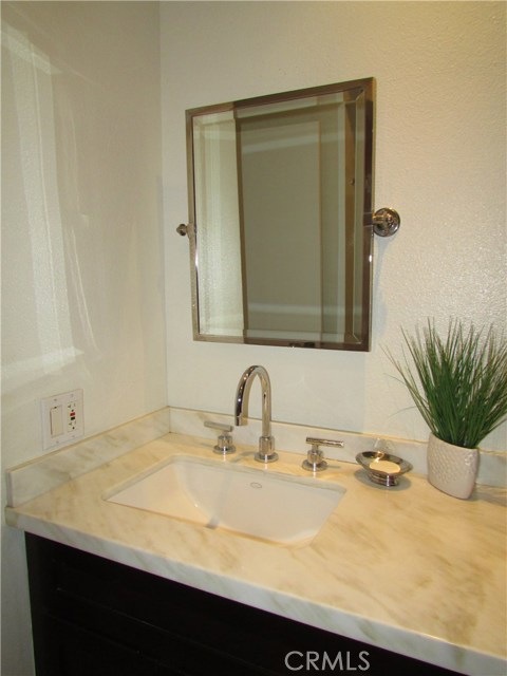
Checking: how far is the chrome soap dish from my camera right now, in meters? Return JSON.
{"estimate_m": 1.045}

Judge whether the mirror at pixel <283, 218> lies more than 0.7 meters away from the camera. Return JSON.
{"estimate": true}

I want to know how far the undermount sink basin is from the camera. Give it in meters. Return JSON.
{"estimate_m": 1.146}

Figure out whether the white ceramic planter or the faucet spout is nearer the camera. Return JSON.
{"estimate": "white ceramic planter"}

